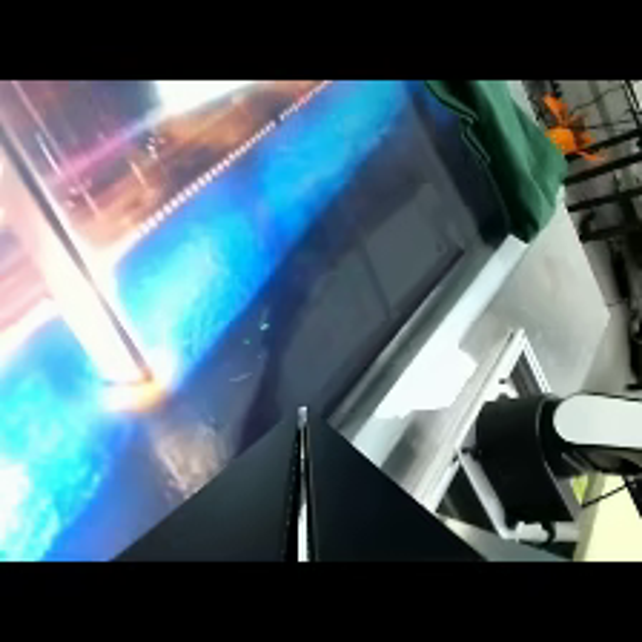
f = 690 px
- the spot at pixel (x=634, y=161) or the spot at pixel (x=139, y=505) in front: spot at pixel (x=139, y=505)
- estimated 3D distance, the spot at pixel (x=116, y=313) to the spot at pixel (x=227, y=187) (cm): 16.1
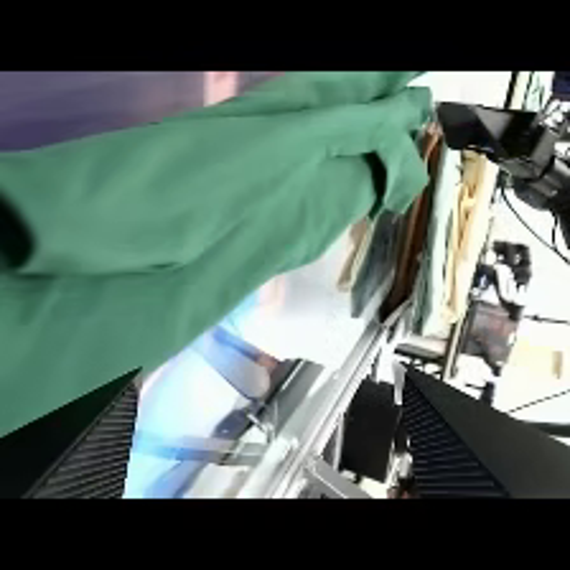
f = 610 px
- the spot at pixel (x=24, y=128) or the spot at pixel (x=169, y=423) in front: spot at pixel (x=24, y=128)
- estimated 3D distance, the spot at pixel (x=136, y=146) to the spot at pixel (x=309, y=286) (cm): 37.2
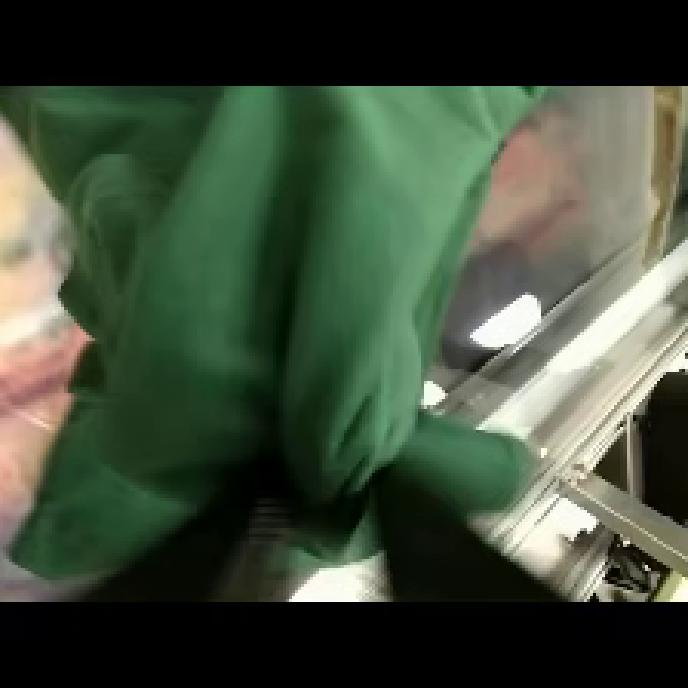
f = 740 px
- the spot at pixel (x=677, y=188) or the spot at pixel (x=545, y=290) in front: spot at pixel (x=545, y=290)
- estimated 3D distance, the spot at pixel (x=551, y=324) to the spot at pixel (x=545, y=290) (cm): 3.4
